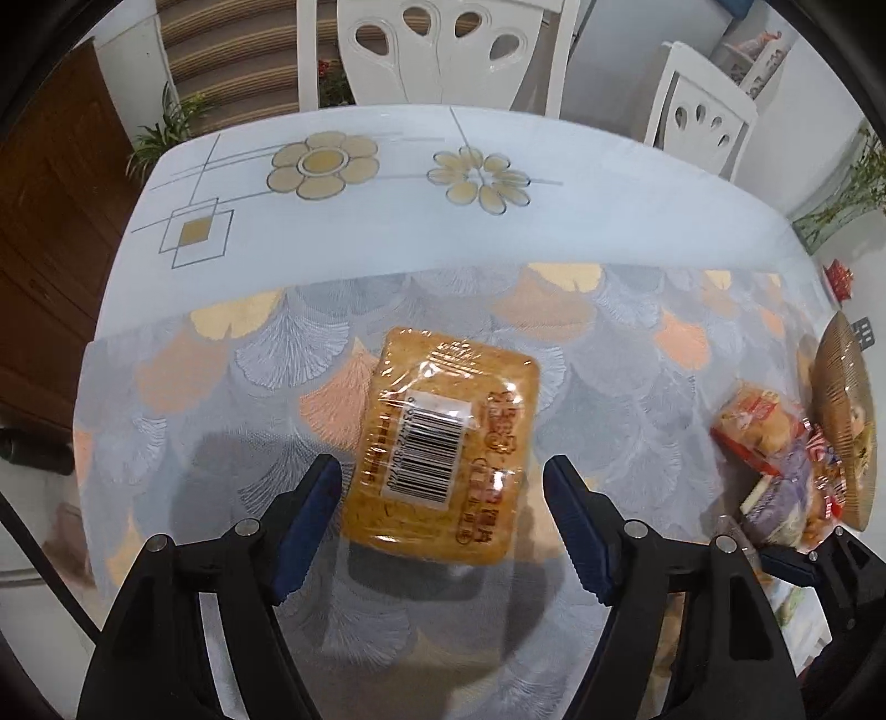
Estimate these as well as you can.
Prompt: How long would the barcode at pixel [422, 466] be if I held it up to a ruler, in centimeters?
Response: 3.4 cm or so.

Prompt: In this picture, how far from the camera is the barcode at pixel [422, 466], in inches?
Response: 4.0 in from the camera.

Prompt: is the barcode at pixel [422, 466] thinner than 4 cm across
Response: Yep

